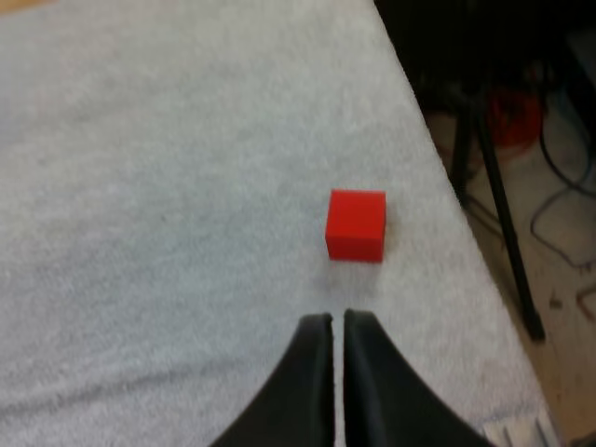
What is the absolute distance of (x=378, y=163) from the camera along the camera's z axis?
465 mm

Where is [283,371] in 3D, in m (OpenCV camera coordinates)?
(-0.003, 0.022, 0.091)

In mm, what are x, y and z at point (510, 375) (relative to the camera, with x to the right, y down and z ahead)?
(132, 92, 367)

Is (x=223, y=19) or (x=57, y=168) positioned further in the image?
(x=223, y=19)

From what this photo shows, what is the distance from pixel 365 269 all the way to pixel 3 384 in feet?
0.883

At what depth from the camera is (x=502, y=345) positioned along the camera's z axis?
378 millimetres

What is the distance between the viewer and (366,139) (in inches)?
18.86

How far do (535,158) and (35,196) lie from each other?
1132 millimetres

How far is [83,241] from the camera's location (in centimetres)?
45.6

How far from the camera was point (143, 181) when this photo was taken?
48.1 cm

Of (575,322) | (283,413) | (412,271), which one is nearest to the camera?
(283,413)

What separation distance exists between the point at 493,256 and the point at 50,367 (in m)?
0.977

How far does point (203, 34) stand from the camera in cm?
56.8

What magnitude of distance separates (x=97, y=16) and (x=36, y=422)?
41.7 centimetres

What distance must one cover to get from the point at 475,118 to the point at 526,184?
337 mm

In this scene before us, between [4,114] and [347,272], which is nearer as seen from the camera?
[347,272]

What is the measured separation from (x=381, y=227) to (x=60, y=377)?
9.76 inches

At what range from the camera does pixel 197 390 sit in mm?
386

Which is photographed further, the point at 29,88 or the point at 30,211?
the point at 29,88

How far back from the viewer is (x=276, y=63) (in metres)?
0.536

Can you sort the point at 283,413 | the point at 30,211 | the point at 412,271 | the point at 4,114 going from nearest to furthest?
the point at 283,413 < the point at 412,271 < the point at 30,211 < the point at 4,114

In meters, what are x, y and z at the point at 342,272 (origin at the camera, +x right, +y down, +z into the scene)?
(0.028, 0.030, 0.418)

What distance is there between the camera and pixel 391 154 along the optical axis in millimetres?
468
